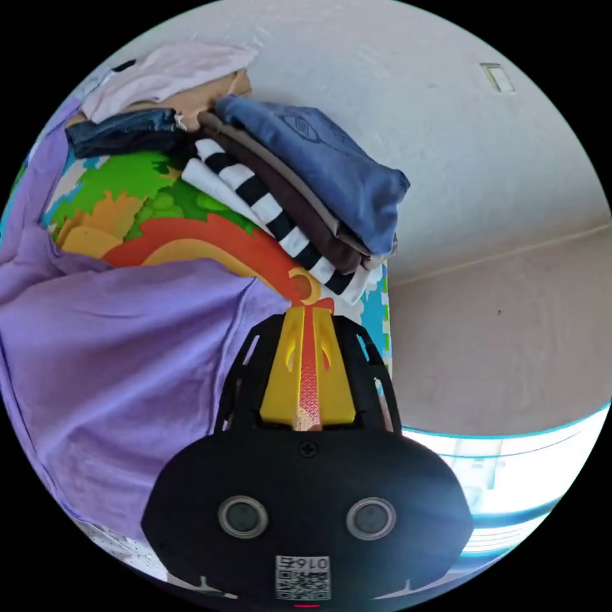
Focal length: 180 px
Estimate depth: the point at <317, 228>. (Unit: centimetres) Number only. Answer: 29
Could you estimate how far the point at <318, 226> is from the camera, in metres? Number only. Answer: 0.29
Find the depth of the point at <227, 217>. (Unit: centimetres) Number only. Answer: 28
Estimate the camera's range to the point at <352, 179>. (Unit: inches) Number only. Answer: 11
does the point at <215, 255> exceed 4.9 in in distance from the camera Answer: yes
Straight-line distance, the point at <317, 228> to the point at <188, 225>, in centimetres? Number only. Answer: 22
